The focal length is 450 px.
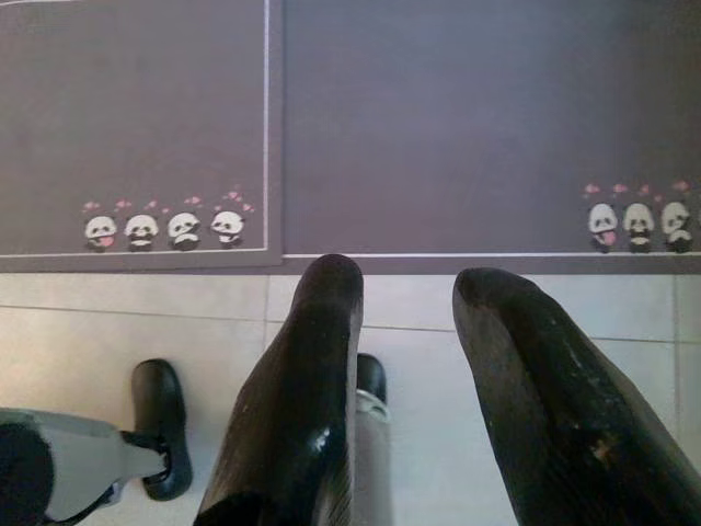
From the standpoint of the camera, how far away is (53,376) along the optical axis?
0.662 metres

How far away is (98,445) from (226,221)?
0.333 metres

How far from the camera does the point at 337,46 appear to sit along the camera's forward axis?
0.658 meters

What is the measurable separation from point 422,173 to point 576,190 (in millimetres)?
217

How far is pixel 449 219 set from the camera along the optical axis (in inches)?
24.61

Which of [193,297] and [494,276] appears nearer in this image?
[494,276]

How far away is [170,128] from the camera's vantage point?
66.9cm

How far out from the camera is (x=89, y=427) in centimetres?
42.0

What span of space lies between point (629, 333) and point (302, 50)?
617 mm

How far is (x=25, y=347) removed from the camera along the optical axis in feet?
2.198

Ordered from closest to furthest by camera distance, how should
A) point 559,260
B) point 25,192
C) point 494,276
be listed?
point 494,276
point 559,260
point 25,192

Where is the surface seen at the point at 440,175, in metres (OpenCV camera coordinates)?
(0.130, -0.118, 0.630)

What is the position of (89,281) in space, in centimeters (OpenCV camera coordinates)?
(-39.6, 3.4, 66.8)

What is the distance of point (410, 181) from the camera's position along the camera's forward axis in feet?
2.076

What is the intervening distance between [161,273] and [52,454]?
0.327m

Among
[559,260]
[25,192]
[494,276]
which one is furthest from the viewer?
[25,192]

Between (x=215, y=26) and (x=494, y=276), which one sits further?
(x=215, y=26)

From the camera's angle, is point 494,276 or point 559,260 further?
point 559,260

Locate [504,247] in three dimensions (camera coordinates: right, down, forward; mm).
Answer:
(216, -16, 617)

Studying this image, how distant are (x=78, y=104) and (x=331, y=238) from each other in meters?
0.456

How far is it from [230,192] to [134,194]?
152 mm

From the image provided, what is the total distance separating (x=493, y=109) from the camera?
0.634 m

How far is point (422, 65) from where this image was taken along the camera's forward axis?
64.7 cm
